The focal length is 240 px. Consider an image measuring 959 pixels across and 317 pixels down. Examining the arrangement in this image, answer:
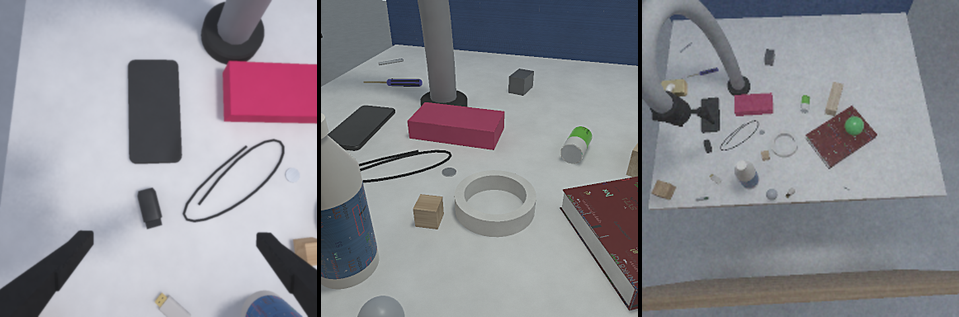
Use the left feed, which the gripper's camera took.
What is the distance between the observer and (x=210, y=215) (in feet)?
1.060

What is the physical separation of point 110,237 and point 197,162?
152 mm

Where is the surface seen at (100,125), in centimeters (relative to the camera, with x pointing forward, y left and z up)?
(33.9, 7.9, 4.5)

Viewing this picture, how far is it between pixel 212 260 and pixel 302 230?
13.3 cm

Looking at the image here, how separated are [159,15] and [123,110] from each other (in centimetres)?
15.5

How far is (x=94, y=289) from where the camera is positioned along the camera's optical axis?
31.3 centimetres

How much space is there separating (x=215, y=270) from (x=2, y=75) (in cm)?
109.6

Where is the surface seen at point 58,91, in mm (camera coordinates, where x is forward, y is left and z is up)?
(345, 136, 92)

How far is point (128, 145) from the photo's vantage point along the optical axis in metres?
0.335

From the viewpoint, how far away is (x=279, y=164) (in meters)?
0.327

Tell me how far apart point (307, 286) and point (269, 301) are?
247 millimetres

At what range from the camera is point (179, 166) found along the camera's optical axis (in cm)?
33.2

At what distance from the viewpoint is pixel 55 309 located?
12.21 inches

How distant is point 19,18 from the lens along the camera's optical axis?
1.047 metres

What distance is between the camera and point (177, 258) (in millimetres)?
316

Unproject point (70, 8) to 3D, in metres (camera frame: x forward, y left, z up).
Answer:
(0.361, 0.126, 0.218)

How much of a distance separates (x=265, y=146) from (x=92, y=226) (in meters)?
0.261

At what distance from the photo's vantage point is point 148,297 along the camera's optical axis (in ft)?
1.020
